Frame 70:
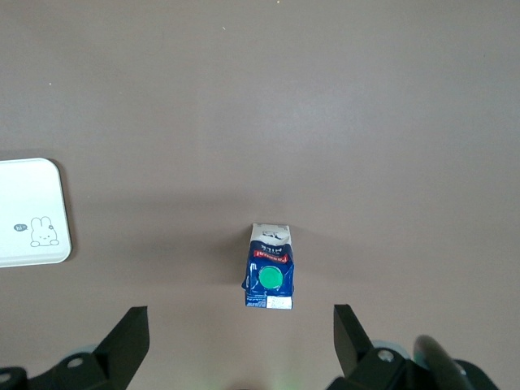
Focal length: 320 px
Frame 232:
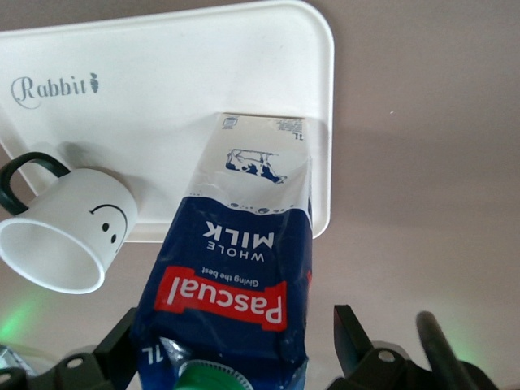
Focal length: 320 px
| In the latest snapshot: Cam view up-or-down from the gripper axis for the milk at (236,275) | up |
